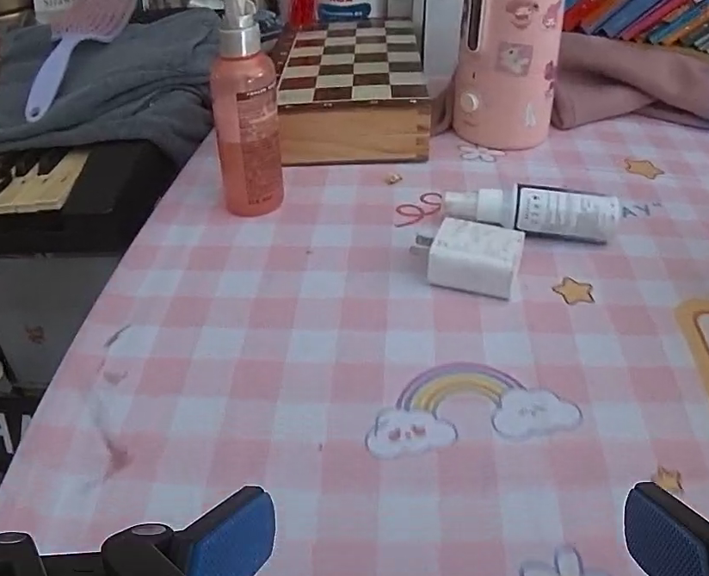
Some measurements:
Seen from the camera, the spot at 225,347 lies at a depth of 35.2 centimeters.
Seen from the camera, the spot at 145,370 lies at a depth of 33.9 centimeters.
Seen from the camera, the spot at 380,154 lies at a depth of 50.7 centimeters.
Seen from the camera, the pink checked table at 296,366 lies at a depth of 33.9 centimeters.
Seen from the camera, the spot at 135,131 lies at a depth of 51.0 centimeters.
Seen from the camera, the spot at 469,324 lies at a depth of 35.9 centimeters.
